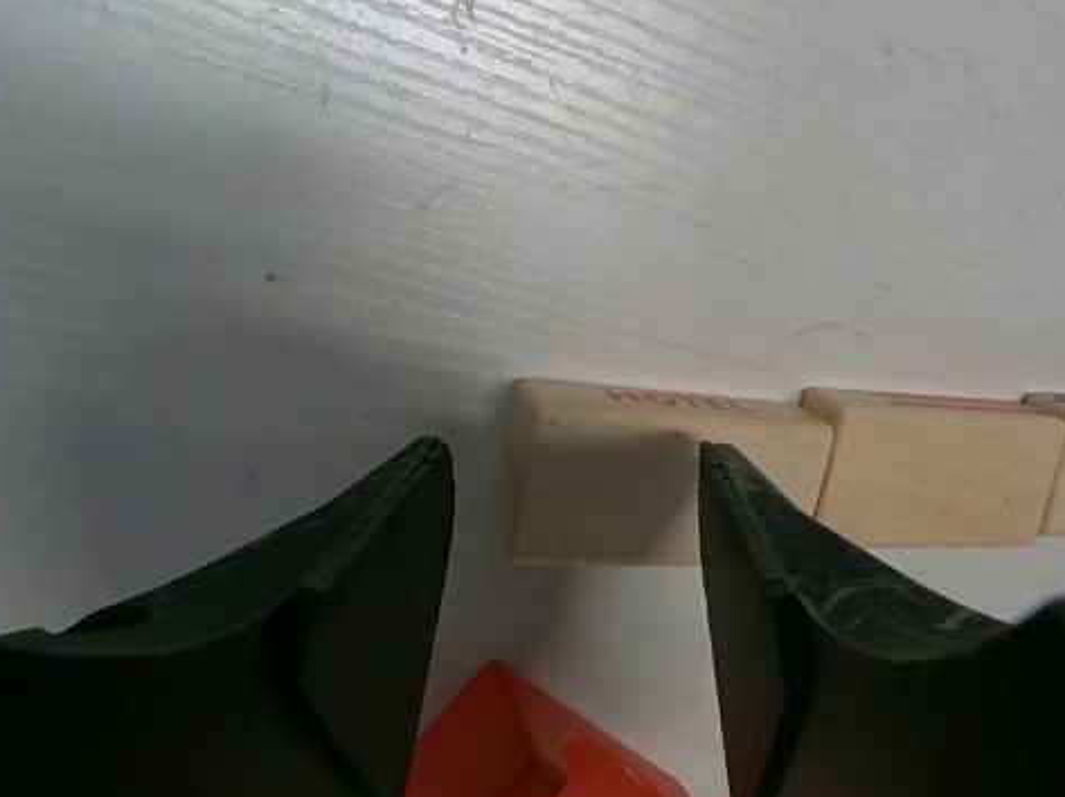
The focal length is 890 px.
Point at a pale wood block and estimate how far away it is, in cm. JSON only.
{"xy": [600, 455], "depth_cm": 15.0}
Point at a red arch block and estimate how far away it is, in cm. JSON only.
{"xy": [518, 782], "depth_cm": 14.5}
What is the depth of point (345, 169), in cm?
13.7
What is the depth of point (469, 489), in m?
0.158
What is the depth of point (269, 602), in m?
0.080
